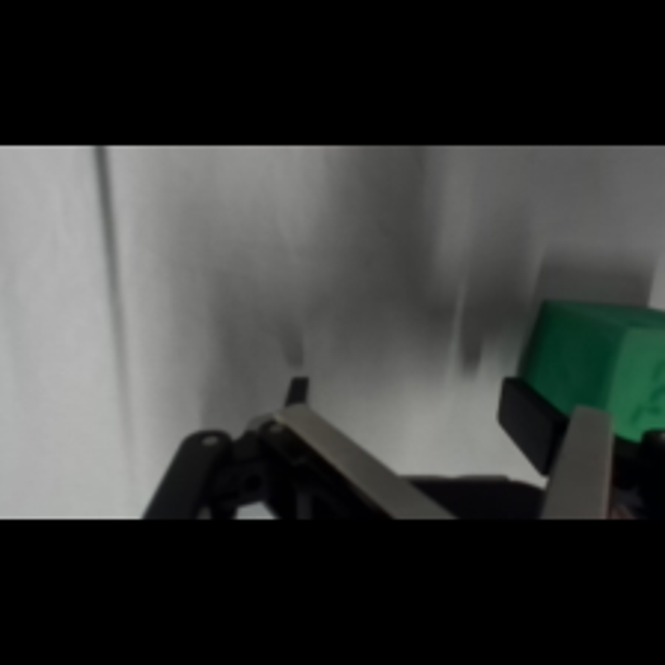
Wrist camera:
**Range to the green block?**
6 inches

